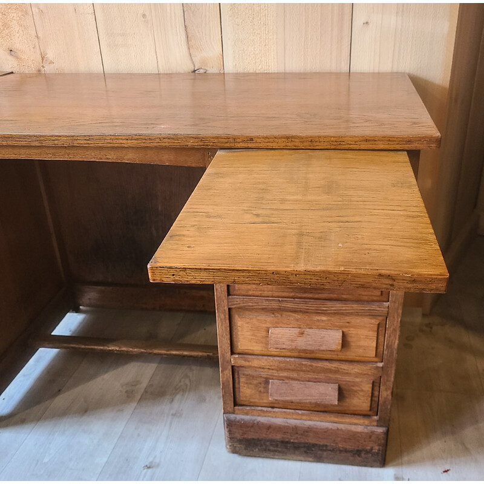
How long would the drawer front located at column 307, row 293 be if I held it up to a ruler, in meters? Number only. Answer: 0.34
